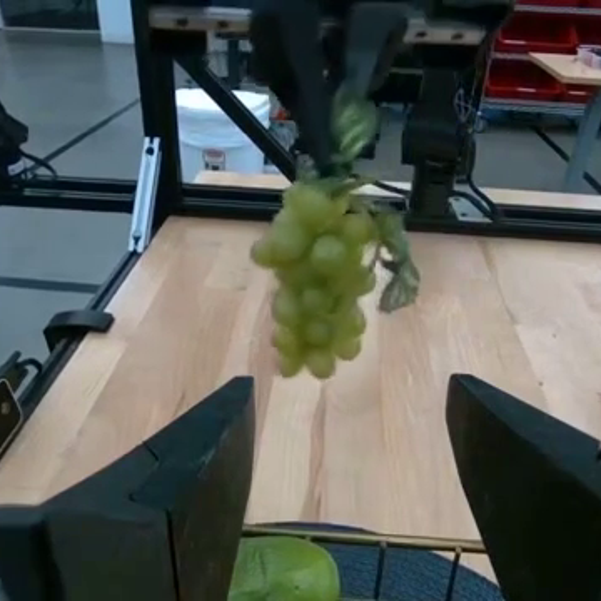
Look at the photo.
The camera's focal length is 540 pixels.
how much to nudge the hand left or right for the green bumpy fruit @ <286, 570>
Give it in cm.
=> left 1.4
what's the forward distance to the green bumpy fruit @ <286, 570> from the fingertips along the approach axis
Give it in cm.
=> 3.7
Tell me the up/down offset of the green bumpy fruit @ <286, 570> relative to the end effector's line of sight in the wrist image. Give it in cm.
=> down 8.7
